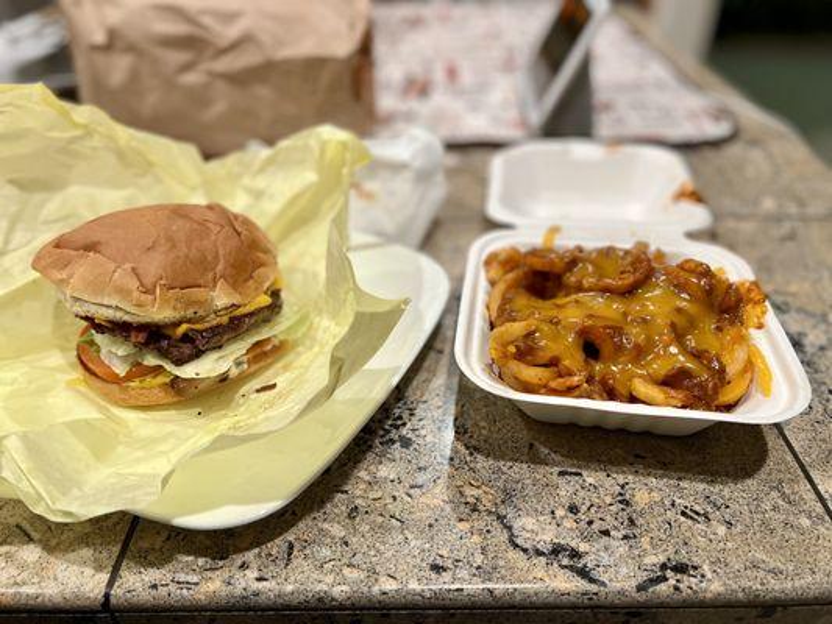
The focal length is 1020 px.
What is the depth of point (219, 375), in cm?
46.2
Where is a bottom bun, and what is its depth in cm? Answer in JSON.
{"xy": [180, 384], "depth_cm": 46.0}
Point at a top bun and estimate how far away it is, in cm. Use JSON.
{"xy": [160, 264], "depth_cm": 44.6}
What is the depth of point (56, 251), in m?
0.456
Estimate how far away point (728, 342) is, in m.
0.439
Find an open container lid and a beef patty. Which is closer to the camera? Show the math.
Open container lid: at (593, 186), depth ≈ 67.2 cm
Beef patty: at (191, 336), depth ≈ 46.2 cm
Depths: 46.2 < 67.2
Answer: beef patty
